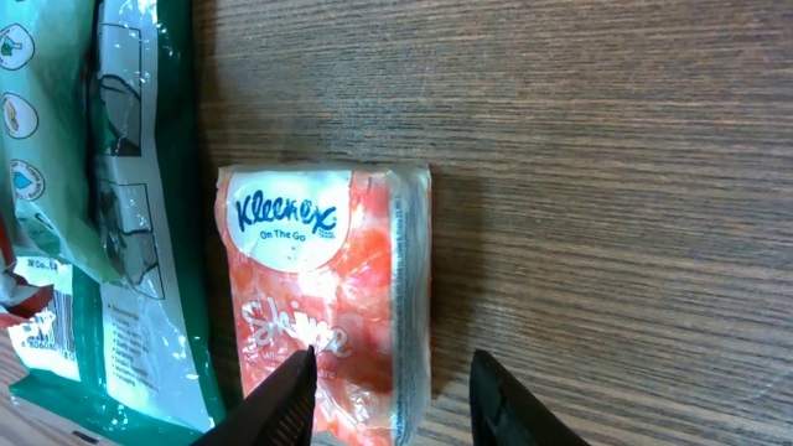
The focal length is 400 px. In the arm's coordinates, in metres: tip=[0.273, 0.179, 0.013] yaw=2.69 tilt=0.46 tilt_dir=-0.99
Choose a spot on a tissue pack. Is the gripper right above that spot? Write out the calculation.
Tissue pack: at (328, 285)
Where the gripper would land: (391, 369)
Error right in the image: about -0.015 m
Error up in the image: about 0.019 m
Image right, in the arm's axes = (cos(yaw), sin(yaw)) = (cos(2.69), sin(2.69)) = (-0.900, 0.436)
Image up, in the arm's axes = (-sin(yaw), cos(yaw)) = (-0.436, -0.900)
Move = error right * image right + error up * image up = -0.015 * (-0.900, 0.436) + 0.019 * (-0.436, -0.900) = (0.005, -0.024) m
Goal = tip + move = (0.273, 0.179) + (0.005, -0.024) = (0.278, 0.155) m
Distance to move = sqrt(0.005^2 + (-0.024)^2) = 0.025 m
Lined up (within 0.02 m)? 0.025 >= 0.02, so no
